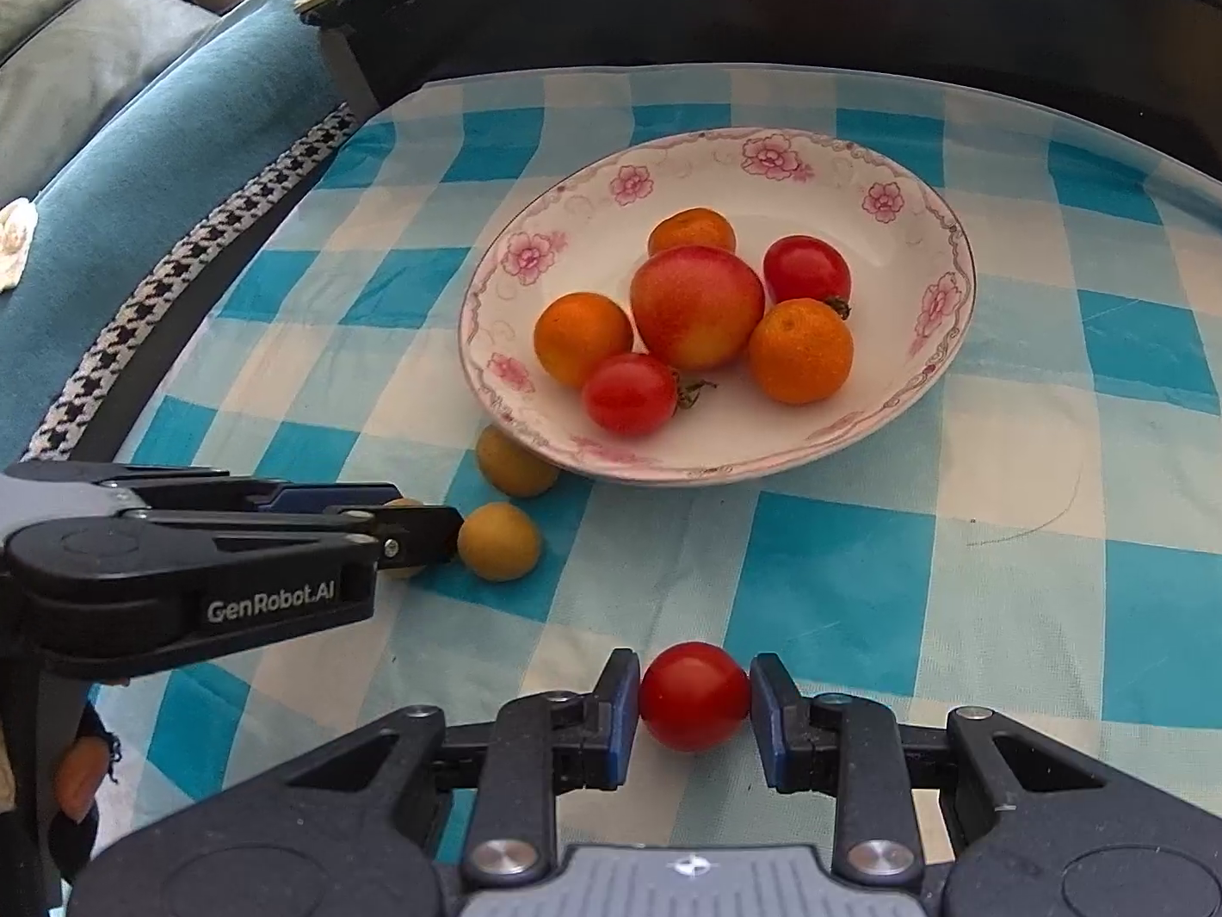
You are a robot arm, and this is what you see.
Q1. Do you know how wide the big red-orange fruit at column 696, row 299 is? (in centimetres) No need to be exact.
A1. ~4 cm

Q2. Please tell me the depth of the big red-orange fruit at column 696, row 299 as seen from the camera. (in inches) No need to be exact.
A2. ~8 in

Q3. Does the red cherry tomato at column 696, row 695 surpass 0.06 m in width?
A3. no

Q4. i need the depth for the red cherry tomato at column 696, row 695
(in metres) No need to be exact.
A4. ~0.13 m

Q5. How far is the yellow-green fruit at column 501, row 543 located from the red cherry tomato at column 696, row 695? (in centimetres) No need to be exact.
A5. ~9 cm

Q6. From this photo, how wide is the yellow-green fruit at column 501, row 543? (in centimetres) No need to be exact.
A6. ~3 cm

